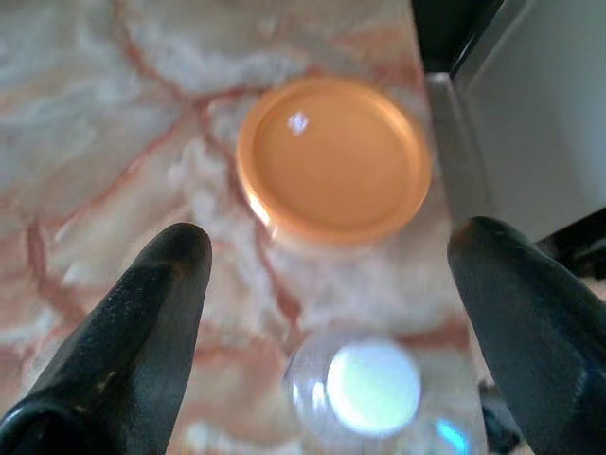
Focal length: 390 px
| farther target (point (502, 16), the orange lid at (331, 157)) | Point (502, 16) |
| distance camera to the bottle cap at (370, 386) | 124 millimeters |
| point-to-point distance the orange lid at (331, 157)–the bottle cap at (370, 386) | 166 millimeters |
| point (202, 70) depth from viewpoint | 329 millimeters |
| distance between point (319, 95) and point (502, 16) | 1014 millimeters |
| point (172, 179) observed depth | 289 millimeters |
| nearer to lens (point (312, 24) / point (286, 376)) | Point (286, 376) |
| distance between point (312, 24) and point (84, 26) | 204 millimeters |
